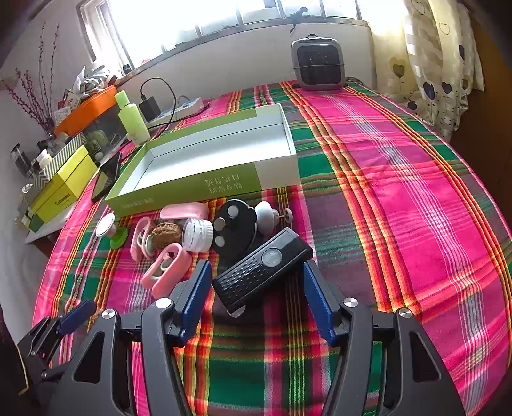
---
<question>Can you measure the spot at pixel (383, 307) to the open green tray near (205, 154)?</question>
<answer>10.8 inches</answer>
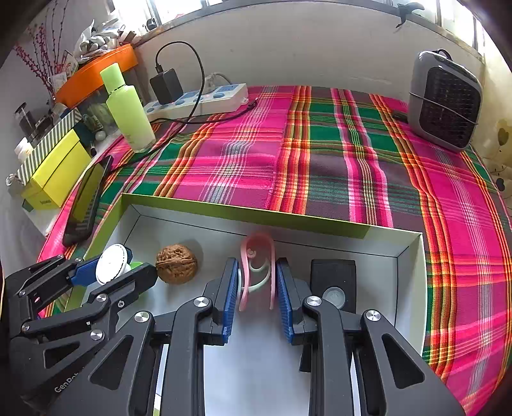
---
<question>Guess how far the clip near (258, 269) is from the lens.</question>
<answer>4.5 inches</answer>
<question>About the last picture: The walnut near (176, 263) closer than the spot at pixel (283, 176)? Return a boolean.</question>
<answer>true</answer>
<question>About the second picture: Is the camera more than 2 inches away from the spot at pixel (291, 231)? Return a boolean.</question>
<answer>true</answer>
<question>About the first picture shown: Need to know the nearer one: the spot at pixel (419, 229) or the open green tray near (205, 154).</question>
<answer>the spot at pixel (419, 229)</answer>
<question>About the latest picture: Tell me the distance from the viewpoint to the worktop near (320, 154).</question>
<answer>7.4 inches</answer>
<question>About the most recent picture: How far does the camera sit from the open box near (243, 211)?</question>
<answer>4.8 inches</answer>
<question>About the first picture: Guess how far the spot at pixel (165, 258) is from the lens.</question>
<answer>5.8 inches</answer>
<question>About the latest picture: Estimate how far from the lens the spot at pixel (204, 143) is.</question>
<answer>9.0 inches</answer>
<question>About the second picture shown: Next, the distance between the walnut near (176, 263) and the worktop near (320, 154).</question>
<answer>6.6 inches</answer>
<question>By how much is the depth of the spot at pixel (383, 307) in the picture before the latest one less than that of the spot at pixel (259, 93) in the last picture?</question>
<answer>8.4 inches</answer>
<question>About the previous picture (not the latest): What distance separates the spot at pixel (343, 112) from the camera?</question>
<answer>10.7 inches</answer>
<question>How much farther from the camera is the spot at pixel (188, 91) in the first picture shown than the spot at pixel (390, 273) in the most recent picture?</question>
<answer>18.0 inches</answer>
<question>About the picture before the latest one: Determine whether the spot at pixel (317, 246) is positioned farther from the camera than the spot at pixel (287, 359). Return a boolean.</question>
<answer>true</answer>
